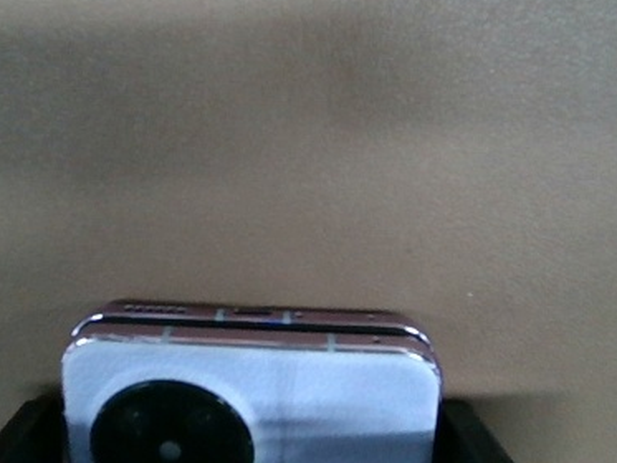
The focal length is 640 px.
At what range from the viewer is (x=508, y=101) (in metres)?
0.118

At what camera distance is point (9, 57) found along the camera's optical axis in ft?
0.380

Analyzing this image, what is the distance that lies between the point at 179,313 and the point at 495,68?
0.251ft

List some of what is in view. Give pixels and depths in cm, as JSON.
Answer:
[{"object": "phone", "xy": [253, 440], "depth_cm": 12.3}]

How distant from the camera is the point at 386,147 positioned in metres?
0.121

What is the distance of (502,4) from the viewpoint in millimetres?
112

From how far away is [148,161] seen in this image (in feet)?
0.402

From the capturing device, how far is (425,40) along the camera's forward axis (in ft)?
0.374

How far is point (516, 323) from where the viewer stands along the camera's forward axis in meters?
0.133

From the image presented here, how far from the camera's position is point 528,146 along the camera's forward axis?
120mm

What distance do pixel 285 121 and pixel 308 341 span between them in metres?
0.041

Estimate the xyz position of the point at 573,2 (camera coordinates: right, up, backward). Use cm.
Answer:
(4.7, 4.1, -11.1)

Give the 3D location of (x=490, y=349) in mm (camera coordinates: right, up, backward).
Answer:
(37, -24, -135)

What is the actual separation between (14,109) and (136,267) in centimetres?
3.9

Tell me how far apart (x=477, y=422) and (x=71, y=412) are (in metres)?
0.081
